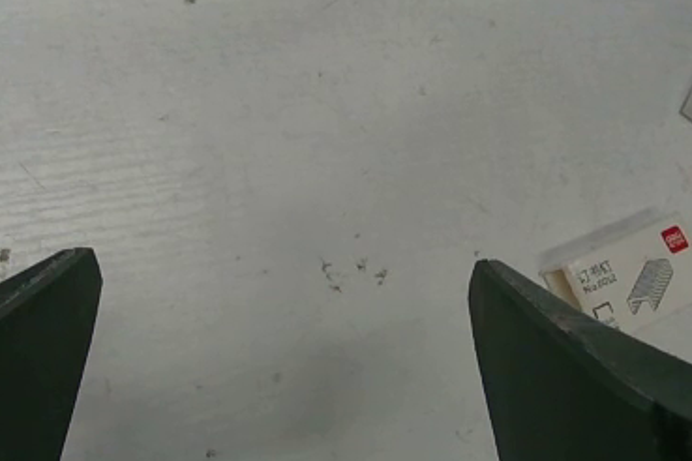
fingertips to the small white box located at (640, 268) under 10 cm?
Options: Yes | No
No
